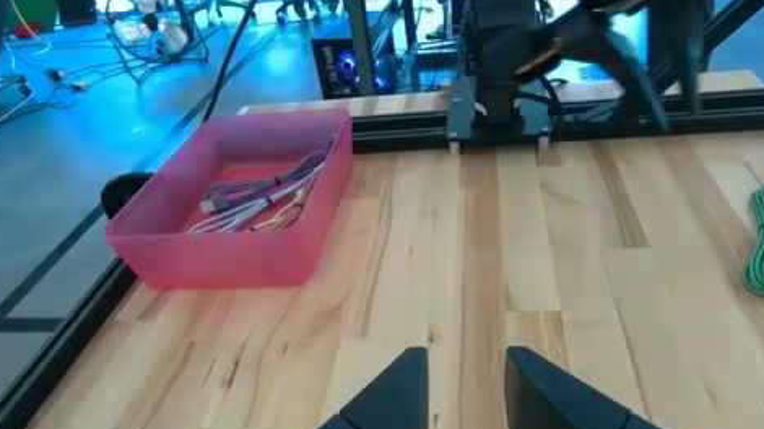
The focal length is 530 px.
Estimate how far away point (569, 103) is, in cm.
67.2
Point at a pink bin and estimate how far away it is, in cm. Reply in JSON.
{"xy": [246, 147], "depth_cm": 67.4}
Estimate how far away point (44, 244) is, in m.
2.232
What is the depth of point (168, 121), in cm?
319.8
